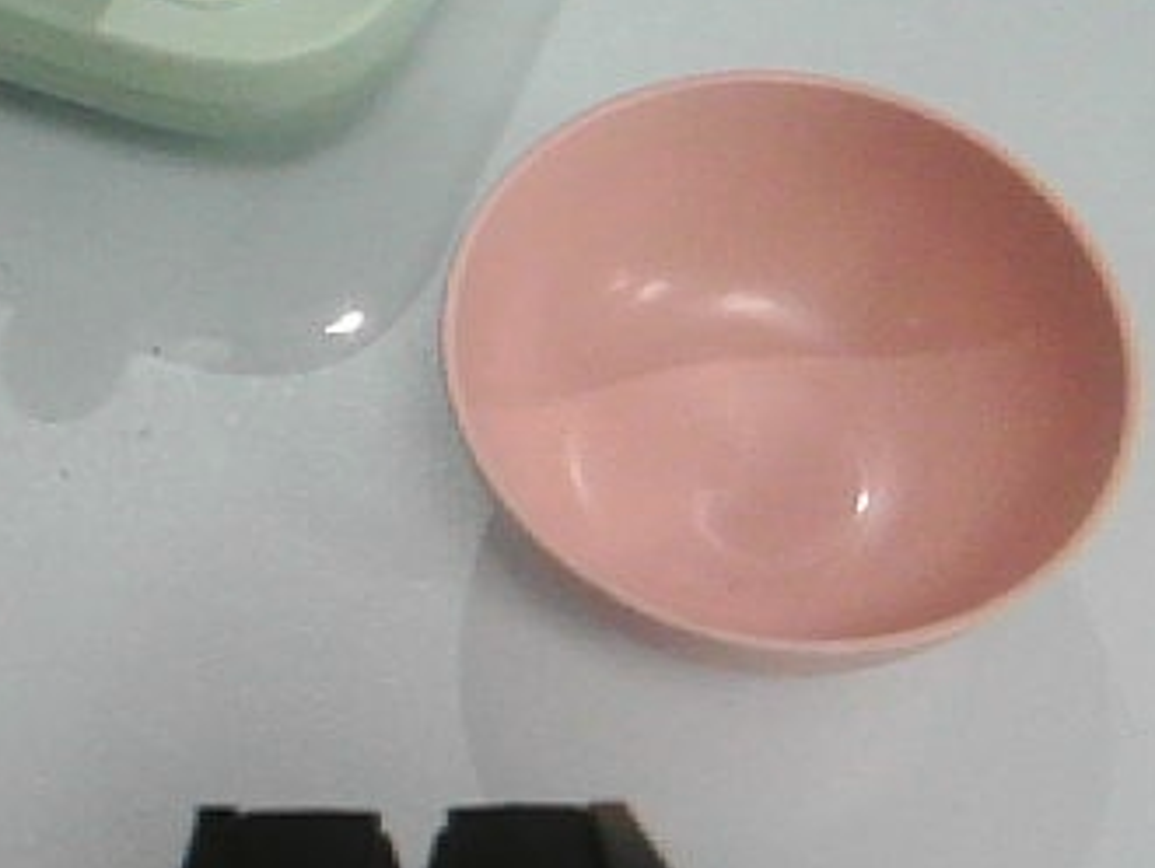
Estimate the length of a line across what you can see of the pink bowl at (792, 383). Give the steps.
True size ≈ 13.1 cm
Opposite edges: (480, 210), (1093, 517)
Apparent size = √((1093 - 480)² + (517 - 210)²) = 686 px
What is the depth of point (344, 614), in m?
0.377
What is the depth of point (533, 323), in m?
0.371
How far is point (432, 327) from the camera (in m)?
0.413
